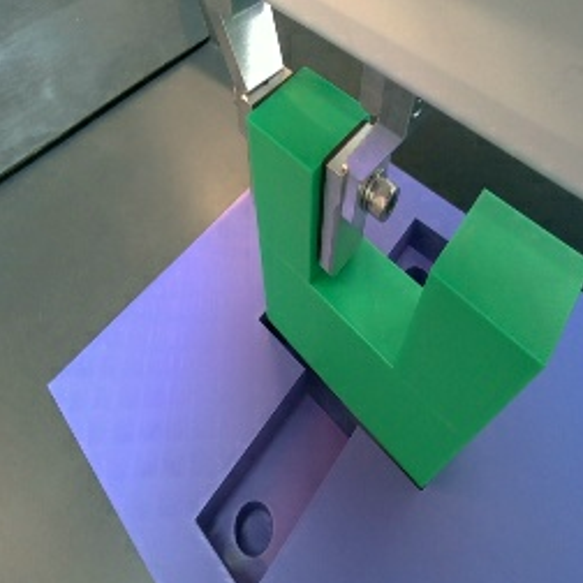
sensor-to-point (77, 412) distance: 18.0 cm
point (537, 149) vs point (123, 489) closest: point (537, 149)
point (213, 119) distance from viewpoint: 37.5 cm
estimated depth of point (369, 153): 11.1 cm
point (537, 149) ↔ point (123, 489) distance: 17.9 cm
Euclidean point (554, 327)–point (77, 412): 20.0 cm
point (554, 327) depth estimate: 8.7 cm
